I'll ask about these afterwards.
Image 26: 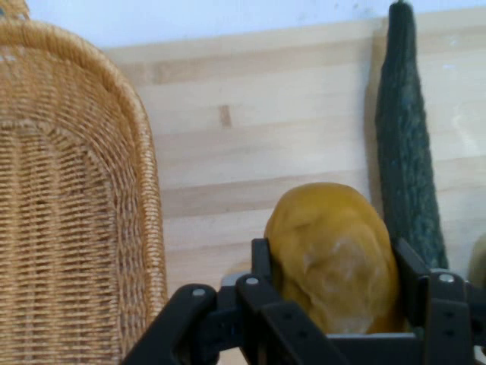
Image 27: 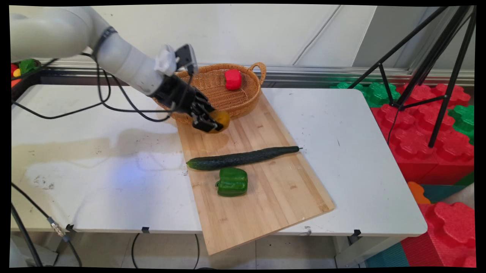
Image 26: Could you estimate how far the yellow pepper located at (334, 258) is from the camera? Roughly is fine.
15 cm

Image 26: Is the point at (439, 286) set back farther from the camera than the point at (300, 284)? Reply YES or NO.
NO

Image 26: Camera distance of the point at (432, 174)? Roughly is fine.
32 cm

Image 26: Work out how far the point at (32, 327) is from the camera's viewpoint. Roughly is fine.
31 cm

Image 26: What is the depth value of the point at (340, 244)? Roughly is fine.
15 cm

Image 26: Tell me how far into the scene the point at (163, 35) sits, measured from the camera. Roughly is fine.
42 cm

